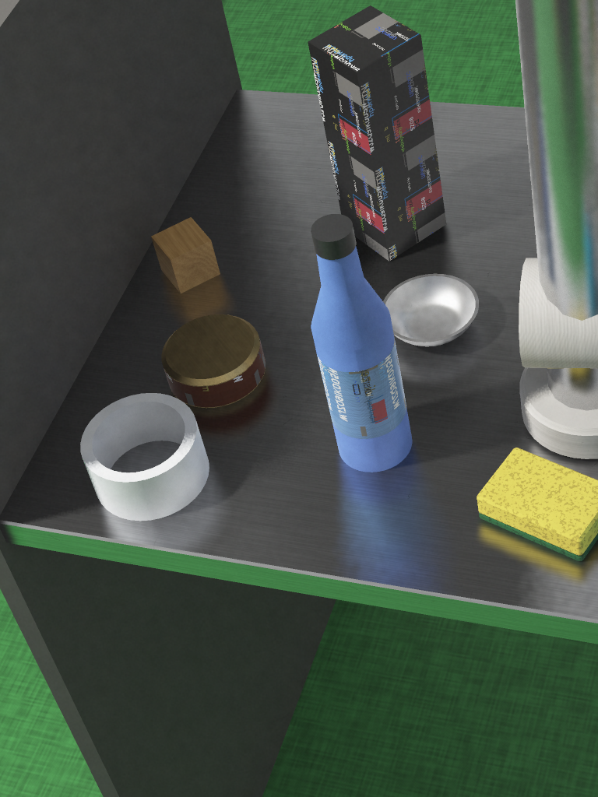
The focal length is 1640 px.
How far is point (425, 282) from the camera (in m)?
1.42
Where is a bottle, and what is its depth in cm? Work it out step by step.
Location: (357, 355)
Opposite edges: (316, 351), (393, 334)
Size in the image = √((393 − 316)² + (351 − 334)²) = 79 px
Physical size ≈ 5.9 cm
Depth = focal length × physical size / size in the image = 1640 × 5.9 / 79 = 122.5 cm
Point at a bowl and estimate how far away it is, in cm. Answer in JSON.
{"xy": [431, 309], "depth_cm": 141.2}
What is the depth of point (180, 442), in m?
1.35
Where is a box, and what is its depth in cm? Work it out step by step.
Location: (379, 130)
Opposite edges: (359, 11), (405, 250)
Size in the image = √((405 − 359)² + (250 − 11)²) = 243 px
Physical size ≈ 21.9 cm
Depth = focal length × physical size / size in the image = 1640 × 21.9 / 243 = 147.8 cm
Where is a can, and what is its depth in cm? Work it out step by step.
Location: (213, 360)
Opposite edges: (166, 374), (262, 347)
Size in the image = √((262 − 166)² + (374 − 347)²) = 100 px
Physical size ≈ 8.3 cm
Depth = focal length × physical size / size in the image = 1640 × 8.3 / 100 = 136.1 cm
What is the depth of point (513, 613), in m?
1.20
